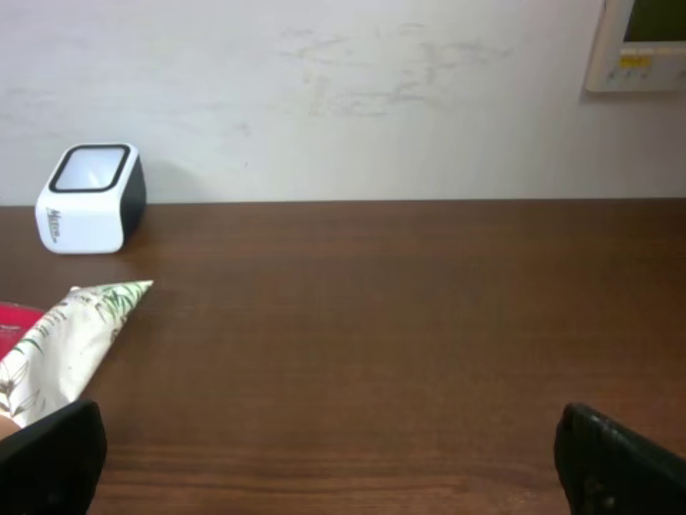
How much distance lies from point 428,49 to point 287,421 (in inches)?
17.52

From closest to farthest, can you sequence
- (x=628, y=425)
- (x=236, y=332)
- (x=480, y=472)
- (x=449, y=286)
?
1. (x=480, y=472)
2. (x=628, y=425)
3. (x=236, y=332)
4. (x=449, y=286)

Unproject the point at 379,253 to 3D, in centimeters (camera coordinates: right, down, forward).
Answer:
(3.9, -0.4, 50.8)

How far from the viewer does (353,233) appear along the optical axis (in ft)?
1.801

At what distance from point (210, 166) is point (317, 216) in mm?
158

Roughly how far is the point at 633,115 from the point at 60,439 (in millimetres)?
694

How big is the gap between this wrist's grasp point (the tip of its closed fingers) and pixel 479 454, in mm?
229

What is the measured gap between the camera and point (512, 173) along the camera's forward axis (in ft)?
2.052

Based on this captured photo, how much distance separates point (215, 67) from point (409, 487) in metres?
0.490

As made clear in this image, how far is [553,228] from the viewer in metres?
0.567

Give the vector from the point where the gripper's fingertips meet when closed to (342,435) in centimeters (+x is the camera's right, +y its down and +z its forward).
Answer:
(0.3, 8.0, 20.3)

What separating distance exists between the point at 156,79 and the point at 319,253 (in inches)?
11.48

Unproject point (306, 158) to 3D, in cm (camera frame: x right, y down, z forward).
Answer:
(-4.8, -12.9, 60.3)

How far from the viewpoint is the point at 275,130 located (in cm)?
58.3

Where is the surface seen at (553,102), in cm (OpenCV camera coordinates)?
(26.0, -19.2, 57.9)

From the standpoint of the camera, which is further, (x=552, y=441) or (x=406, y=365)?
(x=406, y=365)

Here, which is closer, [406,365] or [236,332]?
[406,365]

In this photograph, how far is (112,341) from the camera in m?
0.363

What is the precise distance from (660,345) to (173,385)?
38.5 cm

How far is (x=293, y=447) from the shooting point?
0.290 metres

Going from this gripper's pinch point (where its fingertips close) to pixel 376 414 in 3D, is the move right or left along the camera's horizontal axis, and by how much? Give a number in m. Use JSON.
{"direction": "right", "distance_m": 0.026}

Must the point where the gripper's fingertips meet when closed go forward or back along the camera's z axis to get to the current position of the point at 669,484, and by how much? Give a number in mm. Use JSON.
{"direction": "back", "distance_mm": 29}

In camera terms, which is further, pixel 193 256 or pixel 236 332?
pixel 193 256

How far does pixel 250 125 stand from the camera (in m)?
0.579

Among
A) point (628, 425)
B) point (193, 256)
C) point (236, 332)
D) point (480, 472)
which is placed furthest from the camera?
point (193, 256)

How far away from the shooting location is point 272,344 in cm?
37.4

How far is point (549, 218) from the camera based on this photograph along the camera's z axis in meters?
0.591
